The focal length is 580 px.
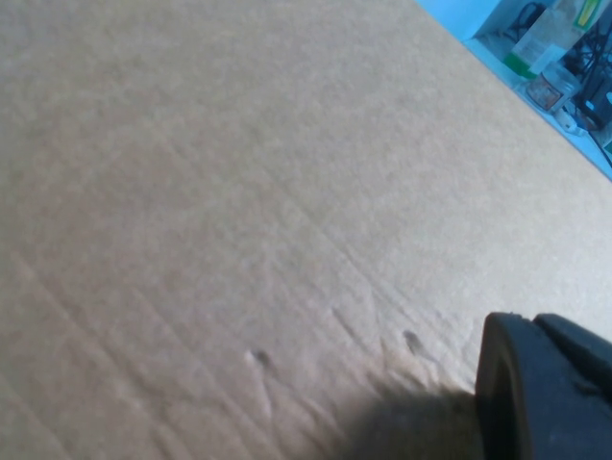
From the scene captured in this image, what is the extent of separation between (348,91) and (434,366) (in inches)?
4.35

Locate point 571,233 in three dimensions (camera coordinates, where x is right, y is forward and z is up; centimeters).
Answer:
(10.7, 23.9, -0.1)

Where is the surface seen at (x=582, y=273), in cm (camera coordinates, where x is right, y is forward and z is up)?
(10.5, 22.5, -1.7)

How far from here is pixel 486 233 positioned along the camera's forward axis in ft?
0.689

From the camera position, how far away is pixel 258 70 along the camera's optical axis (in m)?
0.203

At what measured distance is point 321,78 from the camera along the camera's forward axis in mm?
219

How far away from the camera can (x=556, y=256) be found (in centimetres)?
22.3

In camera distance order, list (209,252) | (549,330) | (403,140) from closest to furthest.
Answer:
1. (549,330)
2. (209,252)
3. (403,140)

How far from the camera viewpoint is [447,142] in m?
0.235

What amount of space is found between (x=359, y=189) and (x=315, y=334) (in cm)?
6.0

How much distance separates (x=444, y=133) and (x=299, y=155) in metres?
0.079

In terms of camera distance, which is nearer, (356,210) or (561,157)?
(356,210)

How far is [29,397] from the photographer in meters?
0.110

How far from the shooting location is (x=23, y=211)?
0.130m

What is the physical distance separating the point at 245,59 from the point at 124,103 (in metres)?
0.055

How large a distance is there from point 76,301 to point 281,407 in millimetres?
51

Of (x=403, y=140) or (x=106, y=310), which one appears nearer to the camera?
(x=106, y=310)

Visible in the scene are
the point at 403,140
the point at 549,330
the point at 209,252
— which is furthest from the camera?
the point at 403,140

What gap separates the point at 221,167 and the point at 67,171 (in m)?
0.042

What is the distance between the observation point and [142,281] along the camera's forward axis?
134 mm

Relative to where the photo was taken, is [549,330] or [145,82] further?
[145,82]

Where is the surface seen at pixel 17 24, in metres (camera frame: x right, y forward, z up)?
(-0.080, 0.162, 0.057)

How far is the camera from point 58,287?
12.4 centimetres
